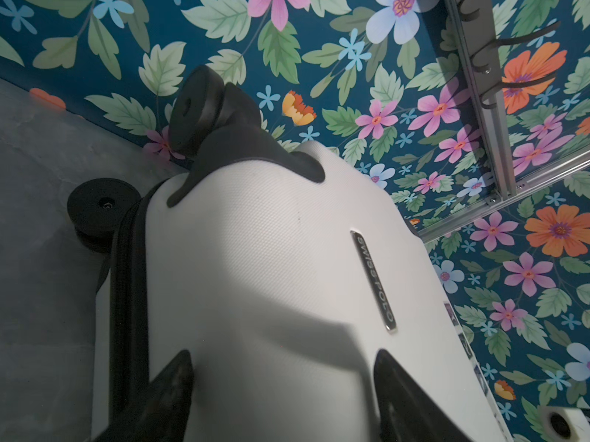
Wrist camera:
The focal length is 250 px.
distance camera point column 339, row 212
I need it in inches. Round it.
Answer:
6
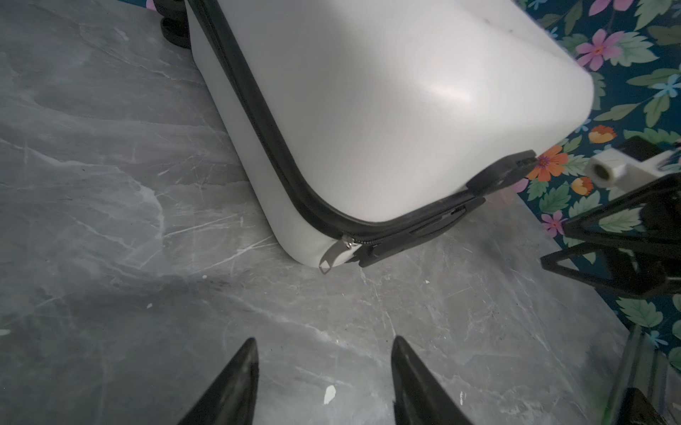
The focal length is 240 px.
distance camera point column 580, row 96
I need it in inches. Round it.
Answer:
6
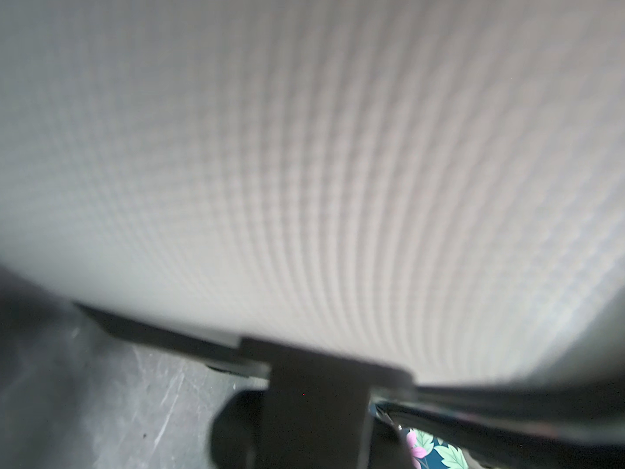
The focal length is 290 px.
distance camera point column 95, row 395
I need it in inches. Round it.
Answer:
3
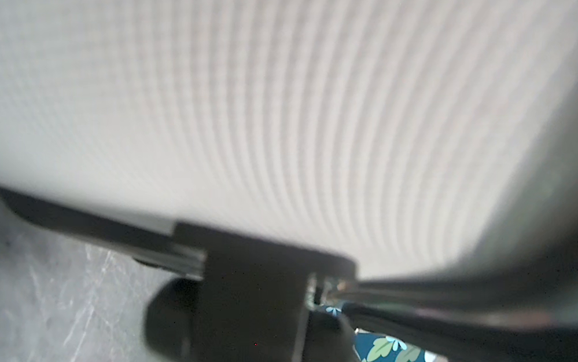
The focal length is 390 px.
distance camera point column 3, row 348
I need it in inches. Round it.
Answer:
3
